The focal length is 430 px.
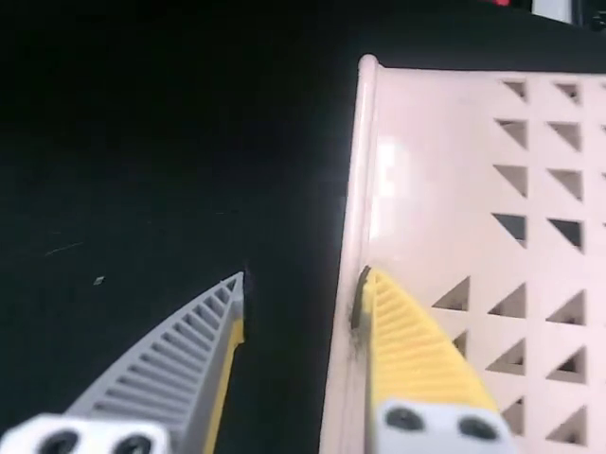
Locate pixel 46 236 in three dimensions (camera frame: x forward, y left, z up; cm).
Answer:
(17.2, 9.7, -0.6)

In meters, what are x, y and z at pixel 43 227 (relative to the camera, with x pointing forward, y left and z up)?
(0.172, 0.099, -0.002)

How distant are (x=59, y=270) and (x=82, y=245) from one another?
0.013 meters

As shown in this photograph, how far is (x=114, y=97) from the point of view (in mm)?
180

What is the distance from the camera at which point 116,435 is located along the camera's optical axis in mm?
70

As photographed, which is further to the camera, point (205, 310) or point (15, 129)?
point (15, 129)

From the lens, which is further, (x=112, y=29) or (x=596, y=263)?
(x=112, y=29)

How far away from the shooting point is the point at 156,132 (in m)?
0.180

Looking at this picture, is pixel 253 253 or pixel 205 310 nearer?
pixel 205 310

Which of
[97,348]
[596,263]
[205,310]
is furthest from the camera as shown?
[97,348]

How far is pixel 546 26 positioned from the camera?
20.3cm

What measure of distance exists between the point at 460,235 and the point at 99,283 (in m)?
0.138

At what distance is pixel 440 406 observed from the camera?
0.261 ft

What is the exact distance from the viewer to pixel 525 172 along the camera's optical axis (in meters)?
0.153

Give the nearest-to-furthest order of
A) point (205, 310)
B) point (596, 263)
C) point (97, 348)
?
1. point (205, 310)
2. point (596, 263)
3. point (97, 348)

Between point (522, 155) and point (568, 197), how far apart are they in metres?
0.021

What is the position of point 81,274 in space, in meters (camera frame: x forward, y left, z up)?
(0.171, 0.083, -0.021)

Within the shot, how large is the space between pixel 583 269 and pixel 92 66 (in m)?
0.200

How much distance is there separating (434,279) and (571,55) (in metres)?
0.139

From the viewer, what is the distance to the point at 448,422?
0.251 feet

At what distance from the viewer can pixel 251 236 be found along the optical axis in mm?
179

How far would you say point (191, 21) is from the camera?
187 millimetres

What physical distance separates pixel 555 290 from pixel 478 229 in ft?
0.099
